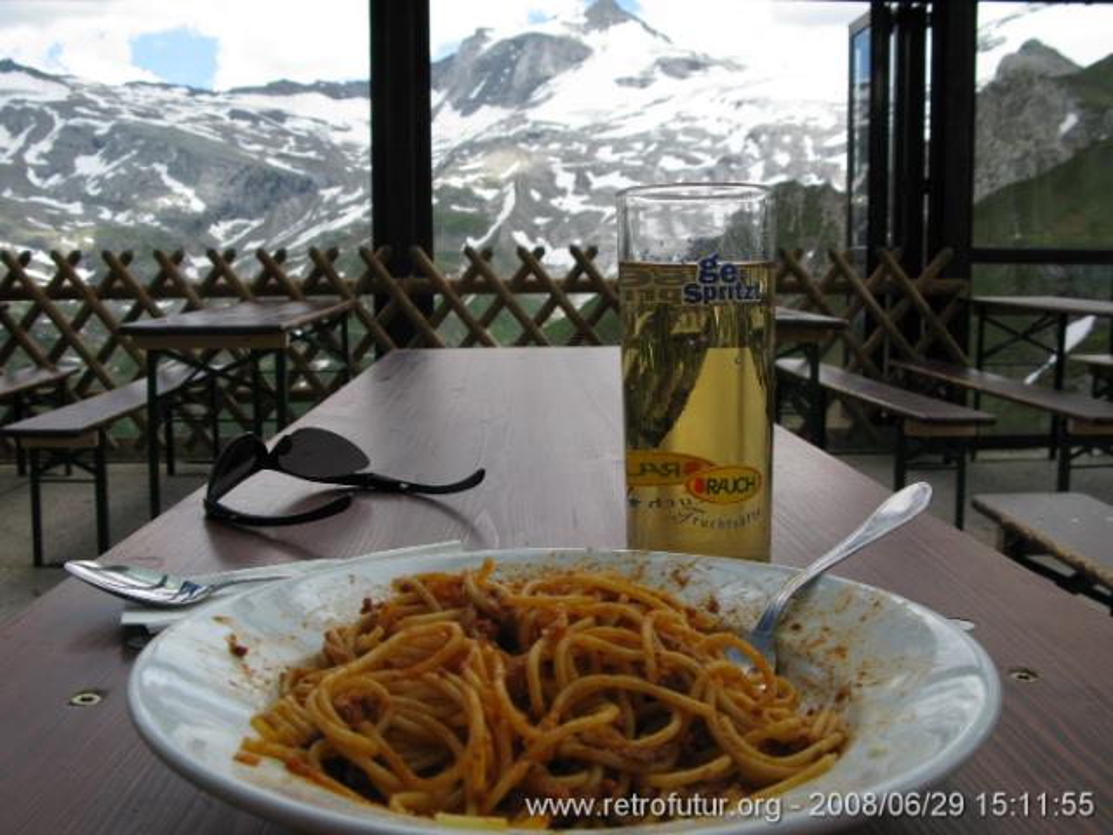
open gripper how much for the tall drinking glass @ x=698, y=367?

roughly 0.061 m

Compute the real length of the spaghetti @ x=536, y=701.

roughly 0.195 m

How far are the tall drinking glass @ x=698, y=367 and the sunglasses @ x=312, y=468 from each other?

roughly 0.291 m

